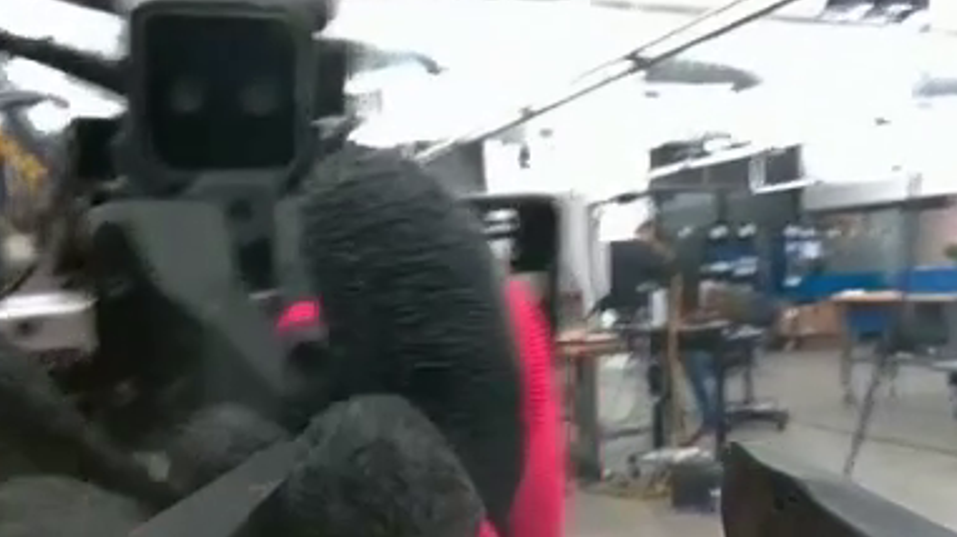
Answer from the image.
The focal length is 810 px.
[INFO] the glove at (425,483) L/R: Left.
